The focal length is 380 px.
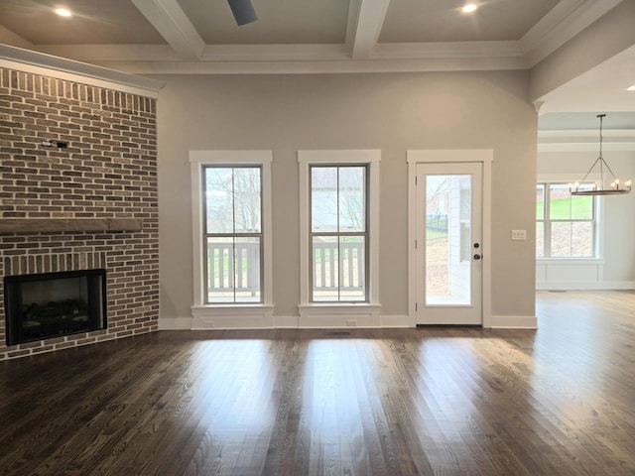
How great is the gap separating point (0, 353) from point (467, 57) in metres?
5.89

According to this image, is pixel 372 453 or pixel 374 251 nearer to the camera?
pixel 372 453

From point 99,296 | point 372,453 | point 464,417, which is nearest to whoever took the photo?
point 372,453

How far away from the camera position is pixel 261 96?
15.0 feet

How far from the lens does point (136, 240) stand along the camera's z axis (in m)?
4.45

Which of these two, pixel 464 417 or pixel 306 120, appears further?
pixel 306 120

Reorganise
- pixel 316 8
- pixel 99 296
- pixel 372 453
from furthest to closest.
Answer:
pixel 99 296
pixel 316 8
pixel 372 453

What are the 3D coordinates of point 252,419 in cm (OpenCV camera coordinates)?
(-43, 120, 248)

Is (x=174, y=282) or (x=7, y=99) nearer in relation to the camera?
(x=7, y=99)

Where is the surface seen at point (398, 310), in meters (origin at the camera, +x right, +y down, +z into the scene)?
(1.01, 0.91, 4.68)

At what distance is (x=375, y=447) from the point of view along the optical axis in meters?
2.17

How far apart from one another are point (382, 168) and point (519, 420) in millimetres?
3012

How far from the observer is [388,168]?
460 centimetres

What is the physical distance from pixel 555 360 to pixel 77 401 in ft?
13.4

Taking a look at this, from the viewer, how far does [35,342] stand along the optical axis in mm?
3811

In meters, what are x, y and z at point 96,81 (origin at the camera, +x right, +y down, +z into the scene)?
(-2.40, -1.70, 4.09)

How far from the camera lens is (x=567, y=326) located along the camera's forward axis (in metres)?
4.74

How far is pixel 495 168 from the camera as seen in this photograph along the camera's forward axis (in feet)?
15.0

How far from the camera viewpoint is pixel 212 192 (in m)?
4.73

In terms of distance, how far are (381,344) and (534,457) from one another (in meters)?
2.02

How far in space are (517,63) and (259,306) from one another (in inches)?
167

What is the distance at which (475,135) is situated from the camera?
4.56m

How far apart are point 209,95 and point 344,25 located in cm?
178
